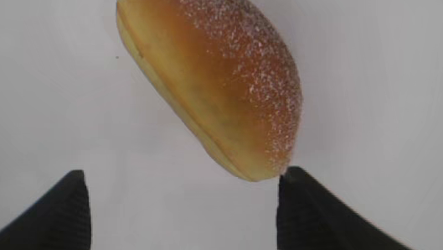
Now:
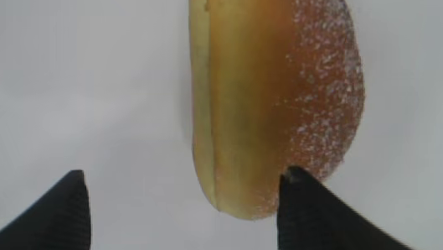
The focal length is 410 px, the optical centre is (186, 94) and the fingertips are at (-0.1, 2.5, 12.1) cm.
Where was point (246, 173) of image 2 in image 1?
[243, 143]
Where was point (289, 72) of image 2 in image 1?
[216, 60]
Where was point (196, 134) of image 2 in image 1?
[198, 136]
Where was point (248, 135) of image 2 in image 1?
[223, 116]
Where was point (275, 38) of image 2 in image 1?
[193, 45]
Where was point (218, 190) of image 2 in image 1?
[238, 166]
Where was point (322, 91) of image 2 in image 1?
[246, 56]
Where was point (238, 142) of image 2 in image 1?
[222, 125]
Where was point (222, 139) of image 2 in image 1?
[212, 130]
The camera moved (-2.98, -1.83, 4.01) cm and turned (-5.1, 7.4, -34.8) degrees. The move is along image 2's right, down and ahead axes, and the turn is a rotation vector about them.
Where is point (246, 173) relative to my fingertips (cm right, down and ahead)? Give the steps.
In image 1: (243, 143)
Lens distortion: small
Without the rotation = (243, 143) rotated by (5.1, -7.4, 34.8) degrees = (166, 116)
Shift in x = 166 - 246 = -80 px
Pixels from centre = 166 - 186 = -20 px
Depth = (focal length * move right - pixels from centre * move ahead) / shift = (410 * (-2.98) - (-20) * 4.01) / (-80) = (-1221.8 - (-80.2)) / (-80) = -1141.6 / (-80) = 14.3 cm
Right of the camera = (x - centre x) * depth / focal length = (246 - 186) * 14.3 / 410 = 2.1 cm
Down from the camera = (y - centre y) * depth / focal length = (173 - 94) * 14.3 / 410 = 2.8 cm
Offset = (right, down, depth) - fingertips = (2.1, 2.8, 14.3) - (-0.1, 2.5, 12.1) = (2.2, 0.3, 2.2) cm
Between the fingers? no
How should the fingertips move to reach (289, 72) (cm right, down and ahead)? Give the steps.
In image 1: (216, 60)
Lens distortion: small
Without the rotation = (216, 60) rotated by (5.1, -7.4, 34.8) degrees = (191, 33)
Shift in x = 191 - 289 = -98 px
Pixels from centre = 191 - 186 = 5 px
Depth = (focal length * move right - pixels from centre * move ahead) / shift = (410 * (-2.98) - 5 * 4.01) / (-98) = (-1221.8 - 20.05) / (-98) = -1241.85 / (-98) = 12.7 cm
Right of the camera = (x - centre x) * depth / focal length = (289 - 186) * 12.7 / 410 = 3.2 cm
Down from the camera = (y - centre y) * depth / focal length = (72 - 94) * 12.7 / 410 = -0.7 cm
Offset = (right, down, depth) - fingertips = (3.2, -0.7, 12.7) - (-0.1, 2.5, 12.1) = (3.3, -3.2, 0.6) cm
Between the fingers? no
